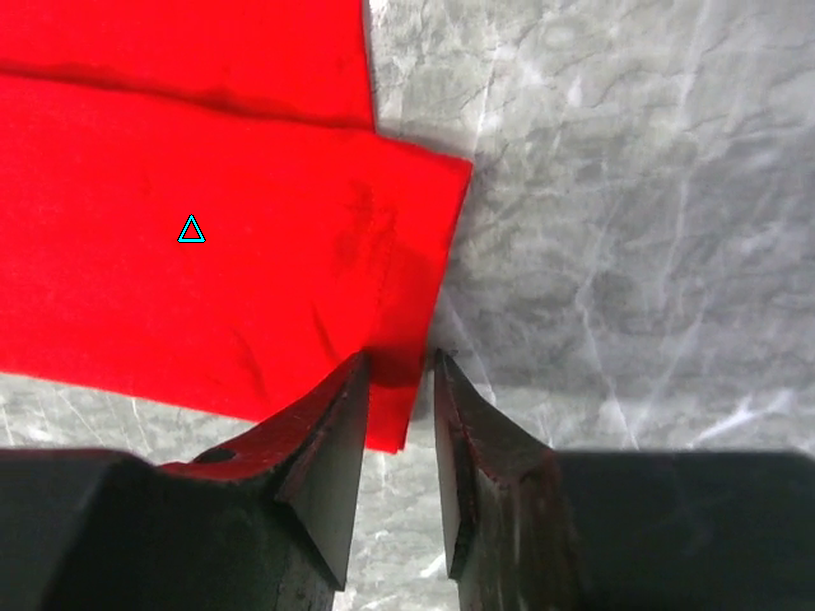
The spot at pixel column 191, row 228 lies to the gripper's left.
